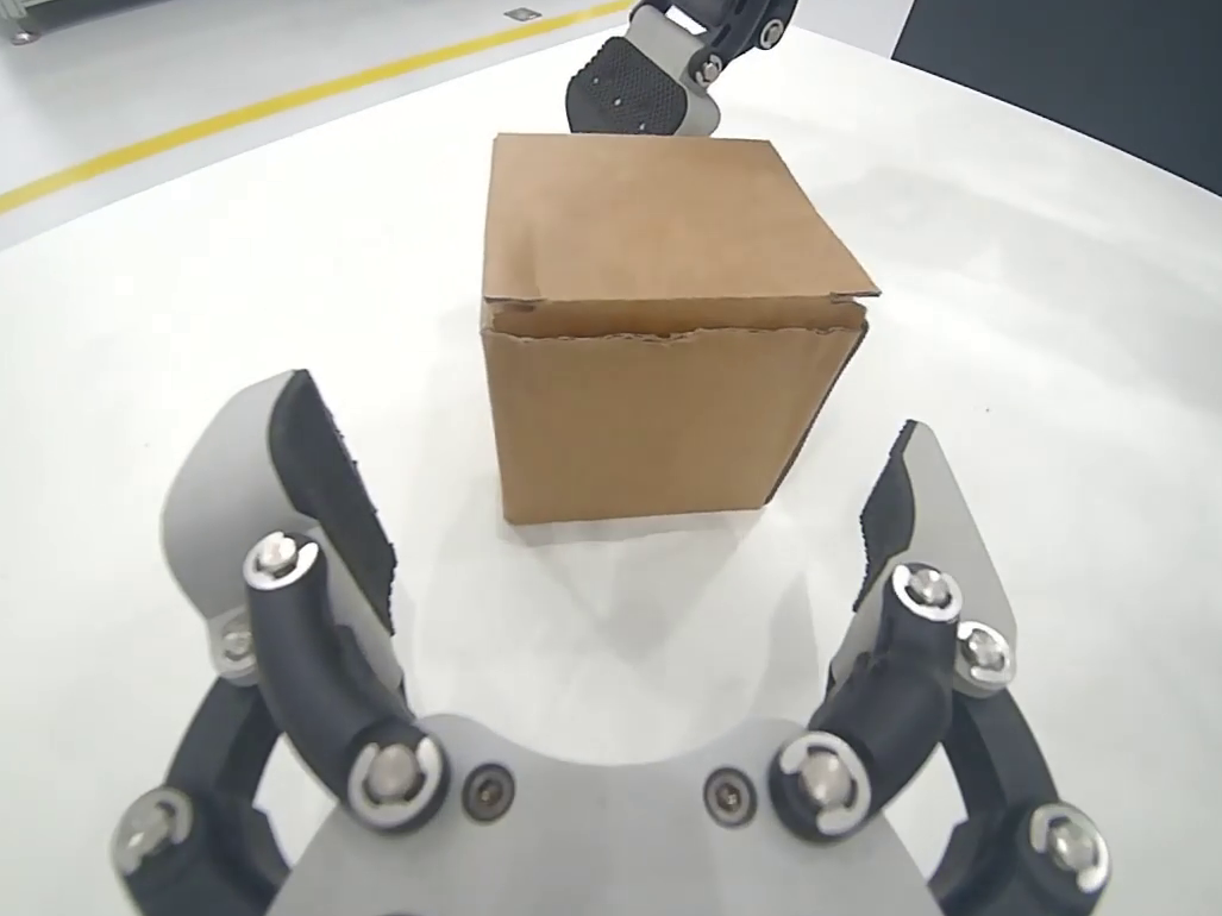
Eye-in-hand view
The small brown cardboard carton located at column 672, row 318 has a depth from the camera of 11 centimeters.
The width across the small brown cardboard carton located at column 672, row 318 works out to 8 centimeters.
